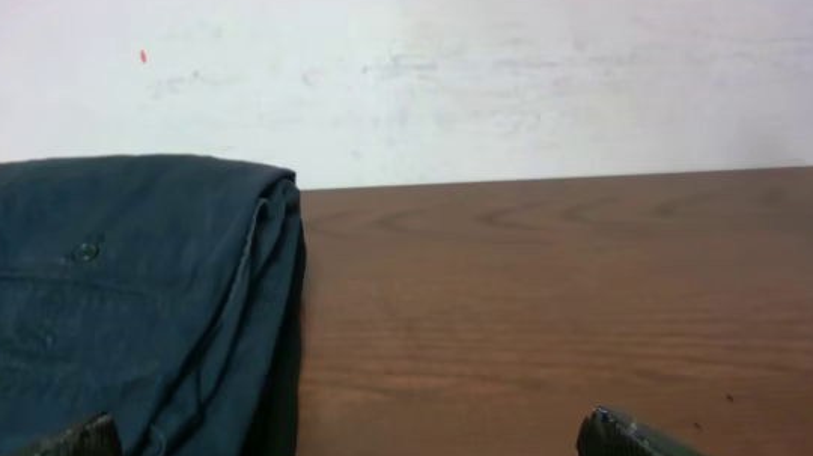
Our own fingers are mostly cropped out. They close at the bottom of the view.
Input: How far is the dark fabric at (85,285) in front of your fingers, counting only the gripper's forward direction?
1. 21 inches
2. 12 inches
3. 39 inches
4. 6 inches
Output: 4
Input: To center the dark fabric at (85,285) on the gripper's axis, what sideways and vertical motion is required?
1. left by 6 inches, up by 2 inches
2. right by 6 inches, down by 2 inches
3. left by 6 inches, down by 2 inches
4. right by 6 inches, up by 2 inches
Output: 3
